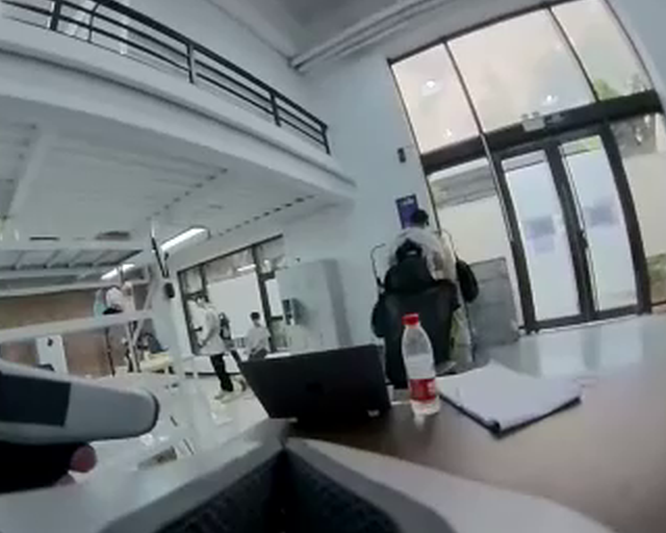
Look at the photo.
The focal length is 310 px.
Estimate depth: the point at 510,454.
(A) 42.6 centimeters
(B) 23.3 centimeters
A
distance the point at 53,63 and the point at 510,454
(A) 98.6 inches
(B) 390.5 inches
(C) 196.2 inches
A
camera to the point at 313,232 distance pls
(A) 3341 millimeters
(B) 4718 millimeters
B
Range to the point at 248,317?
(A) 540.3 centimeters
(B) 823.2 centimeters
A
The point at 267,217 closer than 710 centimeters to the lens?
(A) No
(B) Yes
B
